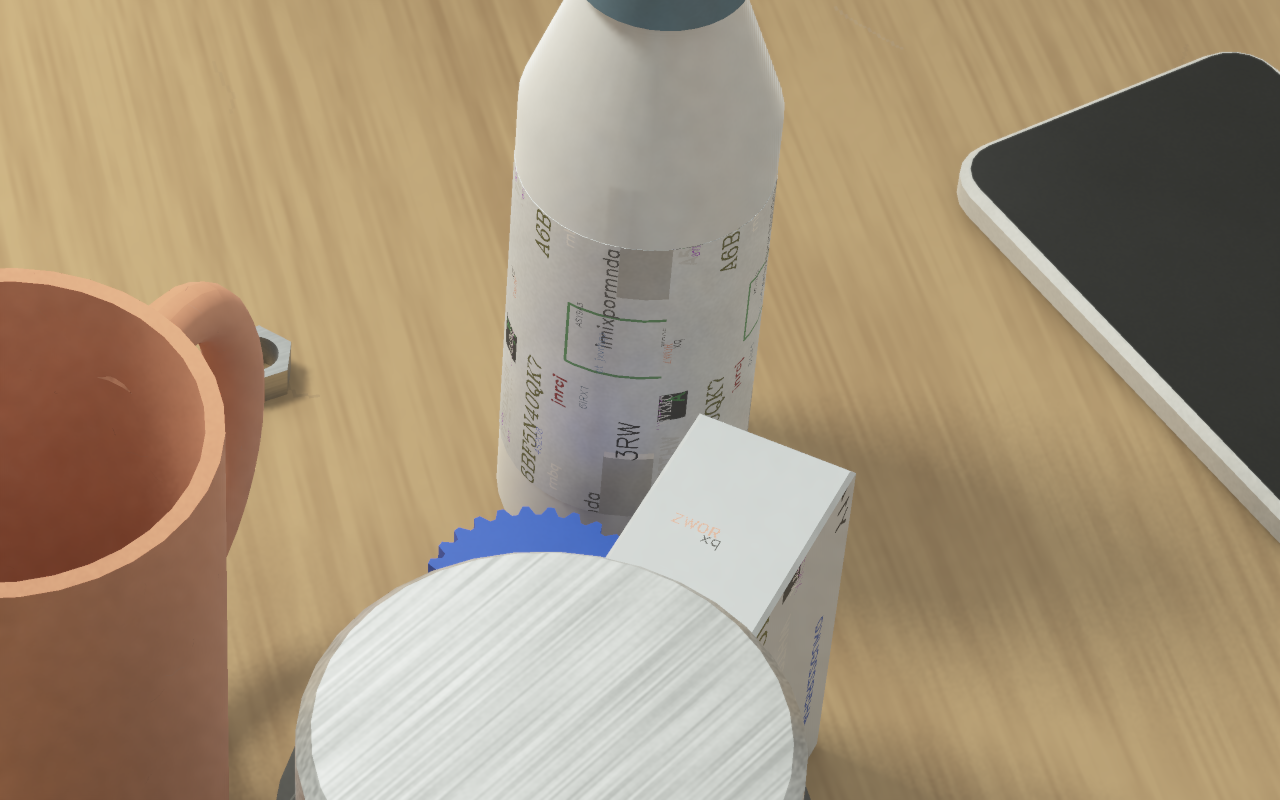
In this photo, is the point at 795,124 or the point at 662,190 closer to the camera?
the point at 662,190

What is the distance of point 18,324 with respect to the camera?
0.68 metres

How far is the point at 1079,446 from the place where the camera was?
0.81m

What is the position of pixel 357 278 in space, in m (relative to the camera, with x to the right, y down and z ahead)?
(-0.054, -0.023, 0.827)

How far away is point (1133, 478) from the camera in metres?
0.80

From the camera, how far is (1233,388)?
0.81 metres

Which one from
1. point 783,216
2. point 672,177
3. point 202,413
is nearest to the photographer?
point 202,413

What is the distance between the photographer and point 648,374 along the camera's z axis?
0.74 metres

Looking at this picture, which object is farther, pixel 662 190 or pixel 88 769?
pixel 662 190

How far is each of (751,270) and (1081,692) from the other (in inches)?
3.91

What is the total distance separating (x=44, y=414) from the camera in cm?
68.9

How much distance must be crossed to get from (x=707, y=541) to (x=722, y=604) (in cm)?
1.3

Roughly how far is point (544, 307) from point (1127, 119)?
17.1 centimetres

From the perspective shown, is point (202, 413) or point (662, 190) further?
point (662, 190)

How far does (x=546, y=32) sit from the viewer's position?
2.363 ft

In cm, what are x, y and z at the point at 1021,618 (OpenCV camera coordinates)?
(6.9, 4.0, 77.7)

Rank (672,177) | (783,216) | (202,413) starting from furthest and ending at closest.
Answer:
(783,216) > (672,177) > (202,413)

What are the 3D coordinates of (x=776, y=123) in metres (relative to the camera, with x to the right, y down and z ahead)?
(0.023, -0.046, 0.721)

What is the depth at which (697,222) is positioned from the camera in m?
0.72

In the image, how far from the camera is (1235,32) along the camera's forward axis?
0.89m

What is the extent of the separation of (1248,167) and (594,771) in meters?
0.34

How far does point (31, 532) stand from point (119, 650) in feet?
0.24

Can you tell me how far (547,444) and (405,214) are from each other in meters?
0.10
